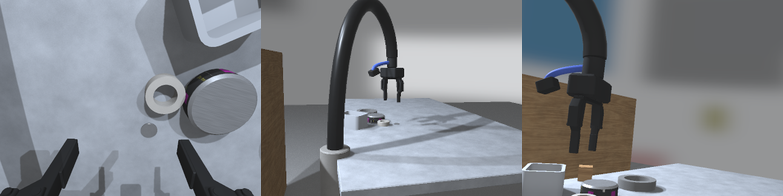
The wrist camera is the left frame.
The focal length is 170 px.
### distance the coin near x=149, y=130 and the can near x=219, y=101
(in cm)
10.8 cm

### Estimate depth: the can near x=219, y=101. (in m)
0.205 m

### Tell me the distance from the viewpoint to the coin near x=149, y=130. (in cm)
26.2 cm

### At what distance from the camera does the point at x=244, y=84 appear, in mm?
196 mm

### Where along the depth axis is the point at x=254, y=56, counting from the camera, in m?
0.218 m

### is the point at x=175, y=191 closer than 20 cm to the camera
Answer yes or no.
no

